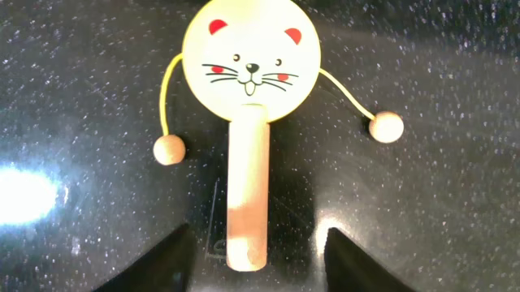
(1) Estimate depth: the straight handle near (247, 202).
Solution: 8.5 cm
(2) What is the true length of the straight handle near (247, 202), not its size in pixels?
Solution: 5.5 cm
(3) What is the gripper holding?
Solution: Nothing, it appears empty.
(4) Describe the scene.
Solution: A rattle drum with a cat face, a light wooden handle and two beads on yellow cords lies on a shiny, dark speckled surface. A bright light reflection shows at the left, and blurry dark gripper fingertips appear at the bottom edge.
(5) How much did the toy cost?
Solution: Can't tell from the photo.
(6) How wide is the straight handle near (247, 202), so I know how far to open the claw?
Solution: 1.3 cm
